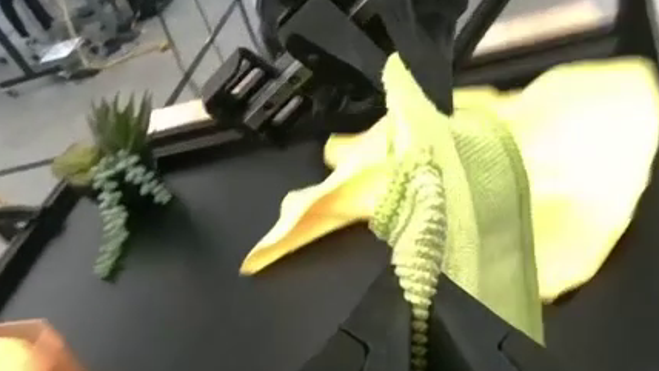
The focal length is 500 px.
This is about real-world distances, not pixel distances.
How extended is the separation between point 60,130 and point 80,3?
61.09 inches

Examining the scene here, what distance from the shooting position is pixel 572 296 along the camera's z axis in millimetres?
327

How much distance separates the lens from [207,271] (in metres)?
0.480

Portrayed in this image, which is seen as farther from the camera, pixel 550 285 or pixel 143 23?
pixel 143 23

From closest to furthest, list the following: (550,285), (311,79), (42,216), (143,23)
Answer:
(311,79) → (550,285) → (42,216) → (143,23)

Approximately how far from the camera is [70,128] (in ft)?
10.632

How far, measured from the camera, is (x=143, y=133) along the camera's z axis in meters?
0.599

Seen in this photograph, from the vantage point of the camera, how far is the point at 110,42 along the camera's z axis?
14.045 feet

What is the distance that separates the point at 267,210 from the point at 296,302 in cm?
13.4

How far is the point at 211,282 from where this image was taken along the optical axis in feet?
1.530

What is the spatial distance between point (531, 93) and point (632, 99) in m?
0.088

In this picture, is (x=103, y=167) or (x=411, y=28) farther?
(x=103, y=167)

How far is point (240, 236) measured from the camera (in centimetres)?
50.3

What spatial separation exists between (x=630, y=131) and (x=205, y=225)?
16.38 inches

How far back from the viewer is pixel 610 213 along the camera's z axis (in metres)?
0.351

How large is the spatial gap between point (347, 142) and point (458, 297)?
18.23 inches

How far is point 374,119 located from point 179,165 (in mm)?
262

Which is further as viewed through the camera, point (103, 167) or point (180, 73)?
point (180, 73)

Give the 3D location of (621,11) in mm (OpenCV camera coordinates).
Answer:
(299, -179, 495)

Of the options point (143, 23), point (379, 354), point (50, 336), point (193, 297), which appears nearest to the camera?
point (379, 354)

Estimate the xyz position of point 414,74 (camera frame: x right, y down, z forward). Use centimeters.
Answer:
(3.2, -4.1, 18.3)

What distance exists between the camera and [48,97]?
12.598 ft

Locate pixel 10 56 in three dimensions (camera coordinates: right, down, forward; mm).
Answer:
(-2517, -1018, 4149)
